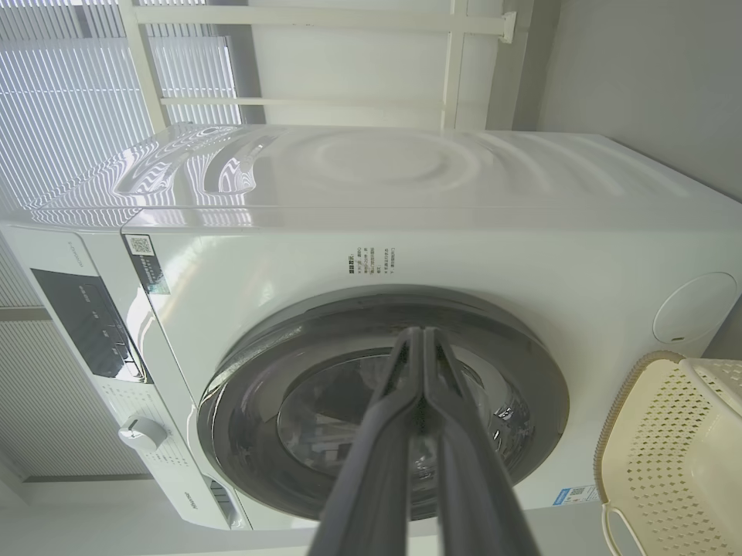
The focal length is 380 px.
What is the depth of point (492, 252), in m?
0.385
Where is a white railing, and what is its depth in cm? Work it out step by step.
Location: (462, 24)
Edges: (134, 66), (461, 66)
Span in the image = 461 - 134 = 327 px
True span ≈ 86.2 cm
Distance = focal length × true span / span in the image = 380 × 86.2 / 327 = 100.2 cm
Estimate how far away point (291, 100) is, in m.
1.121
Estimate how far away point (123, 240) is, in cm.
35.4
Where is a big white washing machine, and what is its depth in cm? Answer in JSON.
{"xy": [239, 257], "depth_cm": 36.6}
